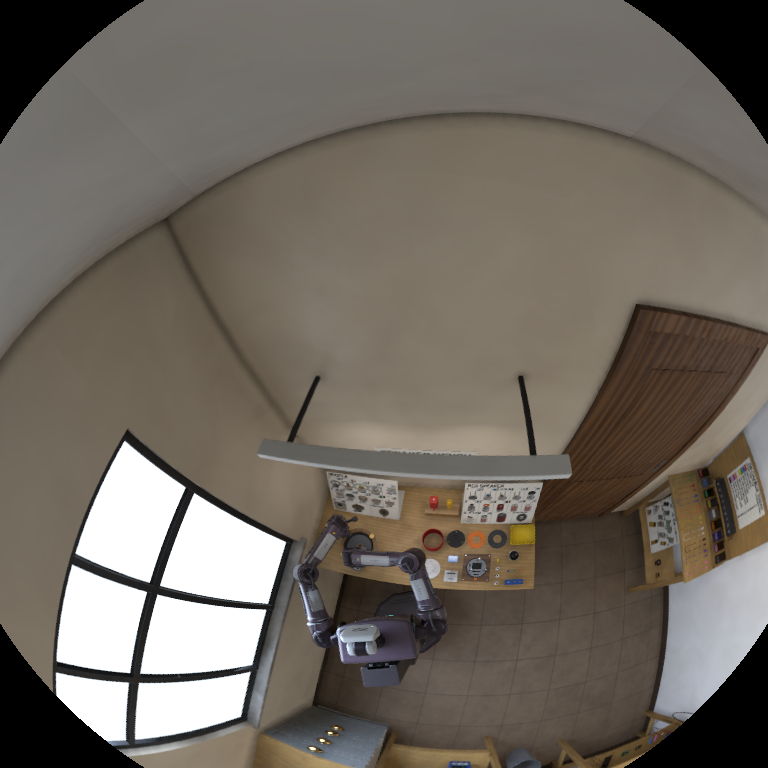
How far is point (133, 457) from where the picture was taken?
55.6 centimetres

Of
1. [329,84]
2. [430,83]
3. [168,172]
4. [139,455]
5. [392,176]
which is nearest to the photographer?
[329,84]

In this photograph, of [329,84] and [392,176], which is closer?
[329,84]

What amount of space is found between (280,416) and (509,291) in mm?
1100

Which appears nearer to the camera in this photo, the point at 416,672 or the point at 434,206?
the point at 434,206

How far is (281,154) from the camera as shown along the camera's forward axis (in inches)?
16.78

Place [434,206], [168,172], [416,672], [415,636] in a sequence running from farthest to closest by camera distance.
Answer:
[416,672] > [415,636] > [434,206] > [168,172]

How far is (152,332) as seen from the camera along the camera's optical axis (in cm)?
58.4

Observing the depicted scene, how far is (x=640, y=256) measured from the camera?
408mm

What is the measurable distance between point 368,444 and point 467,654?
1.894m

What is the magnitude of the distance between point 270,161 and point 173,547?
47.18 inches

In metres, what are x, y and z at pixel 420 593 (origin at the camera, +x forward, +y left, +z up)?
(0.807, -0.137, -0.786)

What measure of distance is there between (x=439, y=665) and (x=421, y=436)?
1.926 meters

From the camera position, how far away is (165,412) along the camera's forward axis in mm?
637

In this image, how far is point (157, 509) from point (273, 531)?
26.71 inches

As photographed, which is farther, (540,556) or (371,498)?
(540,556)

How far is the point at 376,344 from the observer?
814mm

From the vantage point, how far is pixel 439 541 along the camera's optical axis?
133.4cm

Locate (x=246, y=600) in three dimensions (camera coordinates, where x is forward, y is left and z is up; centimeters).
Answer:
(90.6, 66.5, -104.8)

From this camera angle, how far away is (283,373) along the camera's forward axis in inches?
39.56

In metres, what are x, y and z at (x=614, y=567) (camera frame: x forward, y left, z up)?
(1.353, -1.981, -1.577)

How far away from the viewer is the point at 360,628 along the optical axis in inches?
24.72

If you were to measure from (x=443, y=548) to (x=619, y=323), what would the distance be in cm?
135.8
